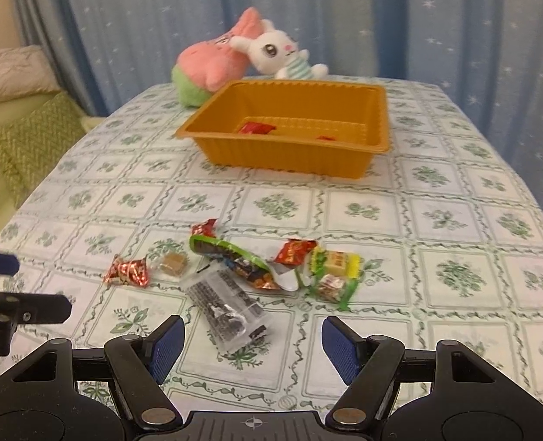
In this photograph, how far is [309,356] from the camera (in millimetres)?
233

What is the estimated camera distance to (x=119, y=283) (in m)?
0.303

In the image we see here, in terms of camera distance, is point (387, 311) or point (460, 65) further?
point (460, 65)

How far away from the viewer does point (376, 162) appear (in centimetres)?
42.9

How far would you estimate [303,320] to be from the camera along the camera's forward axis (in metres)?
0.258

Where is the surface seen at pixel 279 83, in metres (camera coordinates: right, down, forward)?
(0.016, -0.230, 0.512)

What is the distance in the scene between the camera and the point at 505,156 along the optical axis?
0.750 meters

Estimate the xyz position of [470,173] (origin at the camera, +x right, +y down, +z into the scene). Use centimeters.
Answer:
(28.3, -7.1, 40.0)

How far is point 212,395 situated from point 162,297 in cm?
11.0

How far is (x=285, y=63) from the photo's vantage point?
1.919ft

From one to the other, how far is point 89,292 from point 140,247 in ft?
0.253

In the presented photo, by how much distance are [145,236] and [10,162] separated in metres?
1.125

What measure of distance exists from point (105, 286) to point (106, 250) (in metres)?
0.055

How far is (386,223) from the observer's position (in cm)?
33.7

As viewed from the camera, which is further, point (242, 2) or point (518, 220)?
point (242, 2)

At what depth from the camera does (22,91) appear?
3.277ft

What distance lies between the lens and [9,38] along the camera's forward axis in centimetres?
104.6

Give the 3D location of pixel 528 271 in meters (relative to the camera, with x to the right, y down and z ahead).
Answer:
(0.274, 0.048, 0.263)

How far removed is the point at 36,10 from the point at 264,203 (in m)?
1.542

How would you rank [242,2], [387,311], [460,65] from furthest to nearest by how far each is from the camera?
[242,2] > [460,65] > [387,311]

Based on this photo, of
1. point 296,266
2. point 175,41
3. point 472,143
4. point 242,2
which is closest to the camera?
point 296,266

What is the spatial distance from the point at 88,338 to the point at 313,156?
1.028ft
